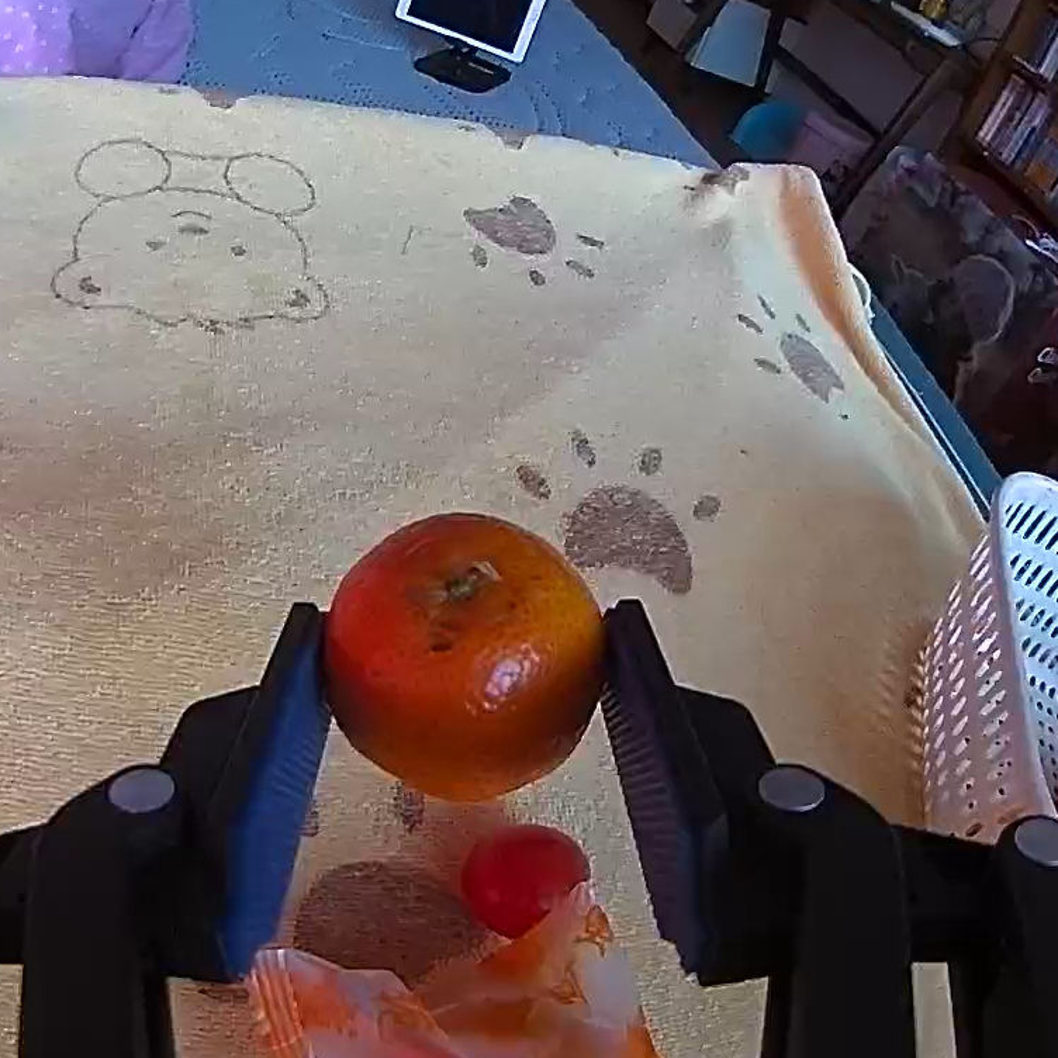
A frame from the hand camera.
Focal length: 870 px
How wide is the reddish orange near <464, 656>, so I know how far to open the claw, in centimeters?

3.6 cm

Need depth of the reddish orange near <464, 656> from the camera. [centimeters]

10.3 cm

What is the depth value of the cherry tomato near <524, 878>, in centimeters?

16.9 cm

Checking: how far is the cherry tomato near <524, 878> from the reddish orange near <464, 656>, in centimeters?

9.9 cm

